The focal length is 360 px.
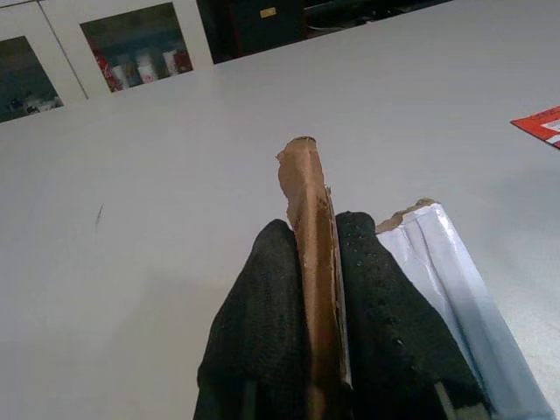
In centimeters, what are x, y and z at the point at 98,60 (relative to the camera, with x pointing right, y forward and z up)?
(-49.2, 93.0, 39.4)

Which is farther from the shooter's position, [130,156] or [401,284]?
[130,156]

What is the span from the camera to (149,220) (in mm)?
256

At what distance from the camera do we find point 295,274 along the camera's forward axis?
0.071 m

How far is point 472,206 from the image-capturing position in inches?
8.10

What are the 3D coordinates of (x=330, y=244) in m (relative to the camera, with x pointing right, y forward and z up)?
(0.010, 0.076, -0.007)

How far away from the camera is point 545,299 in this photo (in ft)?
0.488

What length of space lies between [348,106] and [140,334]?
0.291 meters

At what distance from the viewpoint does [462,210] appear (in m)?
0.204

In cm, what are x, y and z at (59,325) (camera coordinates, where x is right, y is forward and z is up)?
(-11.9, 18.7, -6.1)

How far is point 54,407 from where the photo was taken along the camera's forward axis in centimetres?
14.8

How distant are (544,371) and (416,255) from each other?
0.056 meters

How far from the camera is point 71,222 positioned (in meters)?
0.273

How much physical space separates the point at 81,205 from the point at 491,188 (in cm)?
30.5

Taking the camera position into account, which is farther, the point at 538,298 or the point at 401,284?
the point at 538,298

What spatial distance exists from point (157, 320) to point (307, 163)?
0.424ft

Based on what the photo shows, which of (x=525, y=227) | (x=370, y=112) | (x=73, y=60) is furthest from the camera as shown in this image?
(x=73, y=60)

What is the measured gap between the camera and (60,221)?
27.7cm

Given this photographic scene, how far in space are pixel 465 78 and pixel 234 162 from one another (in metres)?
0.260

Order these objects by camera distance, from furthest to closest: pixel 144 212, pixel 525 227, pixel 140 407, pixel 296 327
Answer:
pixel 144 212 > pixel 525 227 > pixel 140 407 > pixel 296 327

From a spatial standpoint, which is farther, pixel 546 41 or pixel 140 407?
pixel 546 41

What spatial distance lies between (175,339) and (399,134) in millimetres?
230

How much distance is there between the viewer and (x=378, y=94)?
378 mm
